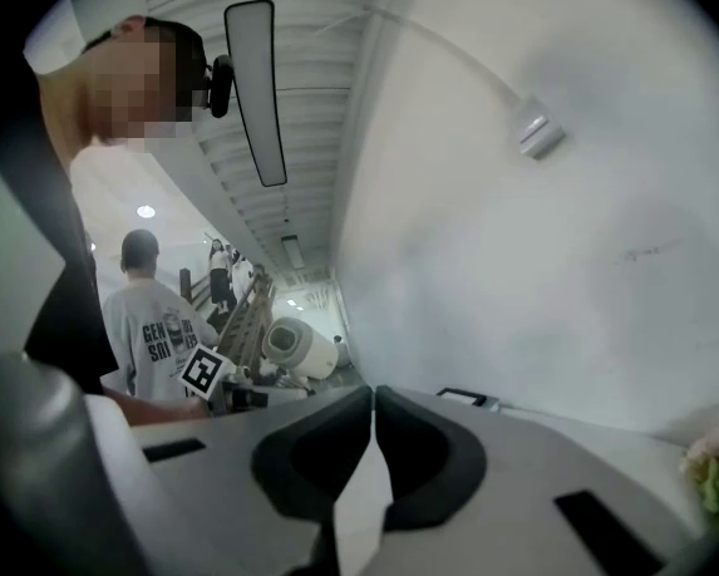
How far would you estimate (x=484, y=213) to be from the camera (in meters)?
0.394

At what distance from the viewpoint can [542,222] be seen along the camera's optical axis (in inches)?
10.24

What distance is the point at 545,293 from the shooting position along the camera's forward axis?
0.924ft

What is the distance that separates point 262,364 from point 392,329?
1.930m

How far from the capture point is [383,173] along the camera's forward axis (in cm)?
86.5

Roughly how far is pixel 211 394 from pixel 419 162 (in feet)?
2.661

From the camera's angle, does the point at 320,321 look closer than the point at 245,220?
No

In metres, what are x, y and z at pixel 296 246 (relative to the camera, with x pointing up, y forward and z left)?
(0.584, 2.589, 0.887)

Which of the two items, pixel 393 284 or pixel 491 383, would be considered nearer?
pixel 491 383

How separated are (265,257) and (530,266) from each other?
11.945 ft

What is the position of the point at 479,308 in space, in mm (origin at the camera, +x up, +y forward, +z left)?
(-56, 473, -339)

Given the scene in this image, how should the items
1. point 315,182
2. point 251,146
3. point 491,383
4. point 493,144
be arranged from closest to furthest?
point 493,144, point 491,383, point 251,146, point 315,182

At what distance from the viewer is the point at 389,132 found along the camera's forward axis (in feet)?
2.306

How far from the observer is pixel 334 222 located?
8.220 ft

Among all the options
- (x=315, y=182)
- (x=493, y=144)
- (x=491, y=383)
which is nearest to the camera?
(x=493, y=144)

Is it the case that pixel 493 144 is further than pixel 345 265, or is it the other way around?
pixel 345 265

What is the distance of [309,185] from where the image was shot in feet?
6.293

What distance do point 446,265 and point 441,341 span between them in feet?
1.043

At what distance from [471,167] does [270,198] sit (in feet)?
7.100

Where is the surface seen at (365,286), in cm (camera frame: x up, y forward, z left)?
(1.1, 166.9, -5.5)

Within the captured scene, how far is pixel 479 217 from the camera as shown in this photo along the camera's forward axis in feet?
1.350

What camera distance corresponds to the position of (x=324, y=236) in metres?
3.237

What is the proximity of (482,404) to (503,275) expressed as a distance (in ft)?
1.132
